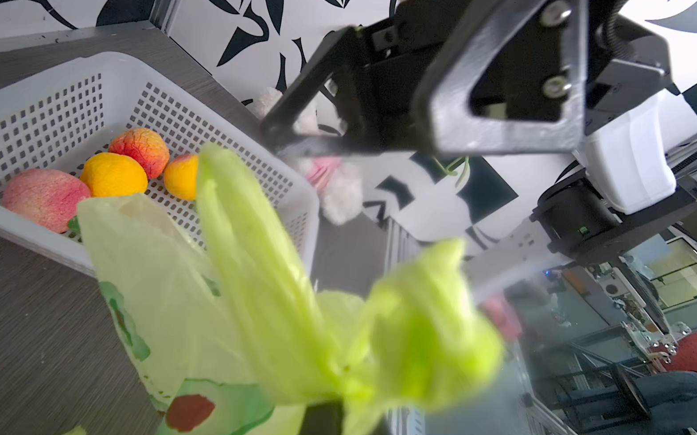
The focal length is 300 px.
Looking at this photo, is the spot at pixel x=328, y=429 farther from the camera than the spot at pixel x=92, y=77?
Nope.
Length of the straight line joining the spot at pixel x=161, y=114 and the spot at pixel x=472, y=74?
About 471 mm.
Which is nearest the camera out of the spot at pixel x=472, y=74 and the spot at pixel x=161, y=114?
The spot at pixel x=472, y=74.
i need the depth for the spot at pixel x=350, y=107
About 156 mm.
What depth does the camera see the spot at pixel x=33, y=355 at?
About 267 mm.
